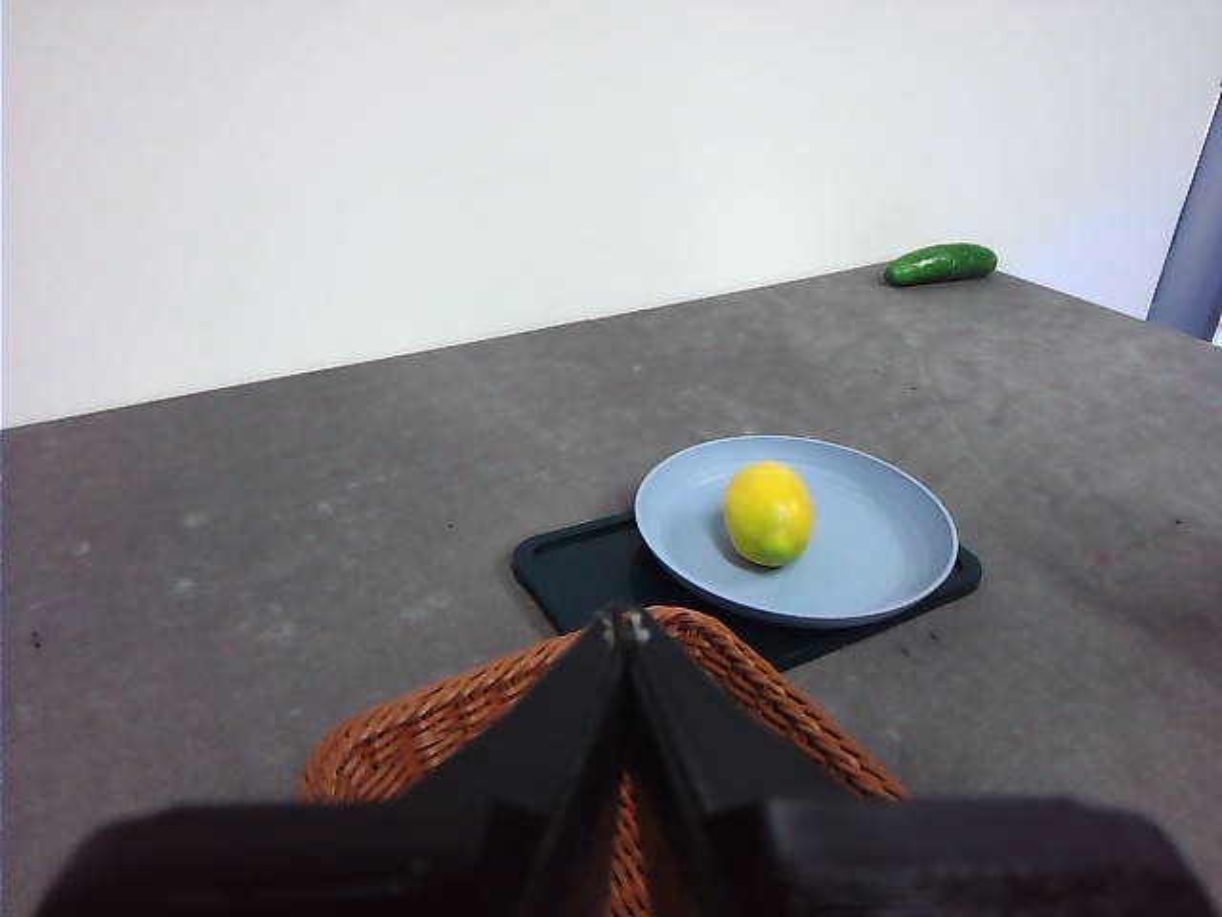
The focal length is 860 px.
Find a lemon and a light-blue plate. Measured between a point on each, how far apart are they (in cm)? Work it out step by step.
Lemon: pixel (770, 507), depth ≈ 51.5 cm
Light-blue plate: pixel (881, 553), depth ≈ 56.5 cm
Offset across the image ≈ 8.6 cm
Depth offset = 56.5 - 51.5 = 5.0 cm
Total distance = √(offset across the image² + depth offset²) = √(8.6² + 5.0²) = 9.9 cm
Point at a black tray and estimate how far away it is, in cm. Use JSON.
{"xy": [579, 568], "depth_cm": 54.4}
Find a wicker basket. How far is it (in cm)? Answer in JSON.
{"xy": [392, 744], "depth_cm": 35.3}
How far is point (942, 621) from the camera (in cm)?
51.6
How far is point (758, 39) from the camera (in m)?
0.863
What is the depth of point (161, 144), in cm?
64.9
